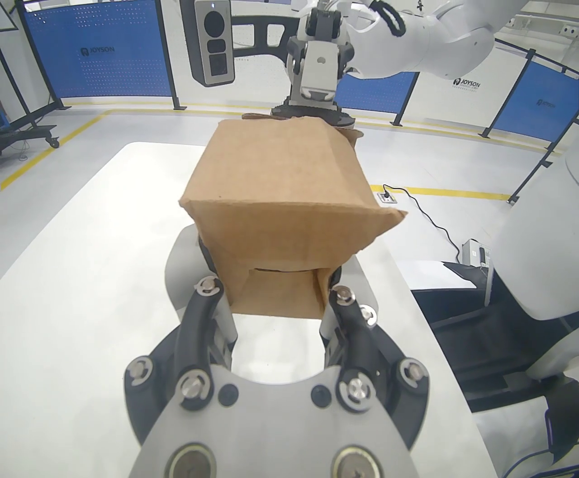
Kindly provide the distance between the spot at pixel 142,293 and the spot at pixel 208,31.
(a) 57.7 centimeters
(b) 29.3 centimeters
b

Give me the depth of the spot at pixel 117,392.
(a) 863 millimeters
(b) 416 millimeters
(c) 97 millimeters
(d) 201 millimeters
d

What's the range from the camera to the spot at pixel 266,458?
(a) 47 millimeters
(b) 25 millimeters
a

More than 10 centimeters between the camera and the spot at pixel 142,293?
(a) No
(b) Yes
b

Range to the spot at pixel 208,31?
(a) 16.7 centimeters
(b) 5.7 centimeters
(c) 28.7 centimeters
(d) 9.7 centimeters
a

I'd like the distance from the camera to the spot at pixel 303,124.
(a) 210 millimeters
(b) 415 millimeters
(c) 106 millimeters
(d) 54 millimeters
c

